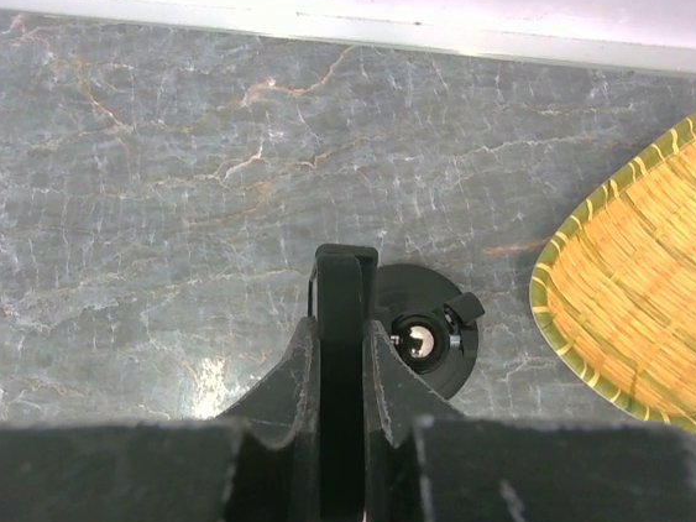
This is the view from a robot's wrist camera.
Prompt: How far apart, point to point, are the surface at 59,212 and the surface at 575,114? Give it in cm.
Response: 43.6

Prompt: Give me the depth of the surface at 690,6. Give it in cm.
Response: 36.4

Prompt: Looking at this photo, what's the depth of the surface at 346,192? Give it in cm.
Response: 39.3

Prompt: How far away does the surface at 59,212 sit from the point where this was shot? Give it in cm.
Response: 40.7

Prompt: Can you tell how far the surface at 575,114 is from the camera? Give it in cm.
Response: 39.0

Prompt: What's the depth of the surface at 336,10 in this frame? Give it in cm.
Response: 41.6

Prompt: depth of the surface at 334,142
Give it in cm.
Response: 40.0

